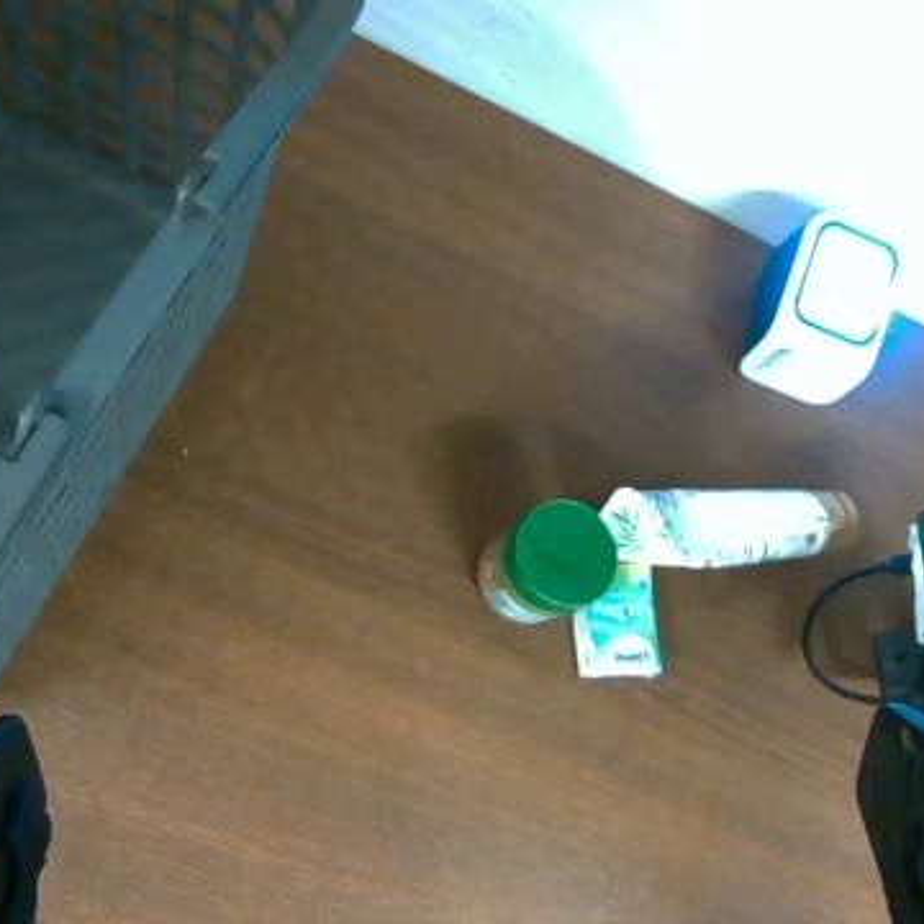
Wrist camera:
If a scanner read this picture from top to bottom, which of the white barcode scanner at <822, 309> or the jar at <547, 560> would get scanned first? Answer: the white barcode scanner
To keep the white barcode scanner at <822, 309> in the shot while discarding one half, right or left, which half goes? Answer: left
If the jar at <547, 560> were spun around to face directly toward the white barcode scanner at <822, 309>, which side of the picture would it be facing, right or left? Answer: right
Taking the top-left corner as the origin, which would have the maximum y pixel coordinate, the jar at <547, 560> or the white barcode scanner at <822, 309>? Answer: the jar
